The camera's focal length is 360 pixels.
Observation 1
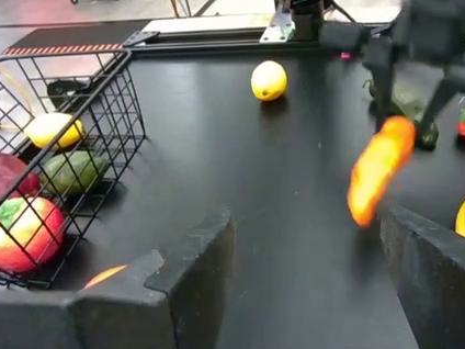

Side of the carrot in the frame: right.
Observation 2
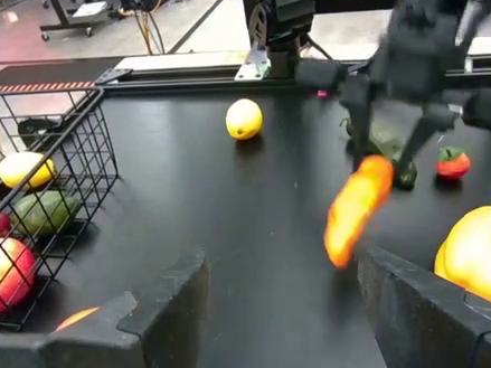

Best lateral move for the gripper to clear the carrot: left.
